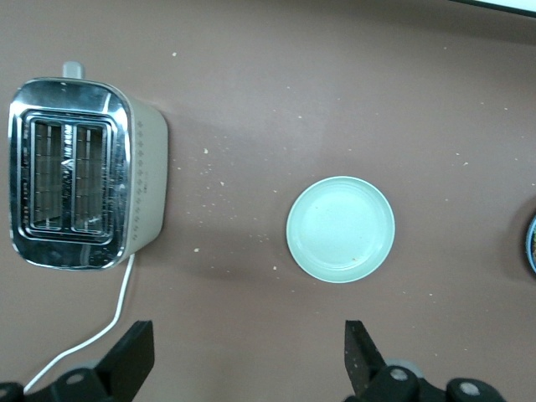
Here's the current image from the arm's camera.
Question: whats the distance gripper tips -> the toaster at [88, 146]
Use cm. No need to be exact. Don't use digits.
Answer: thirty-eight centimetres

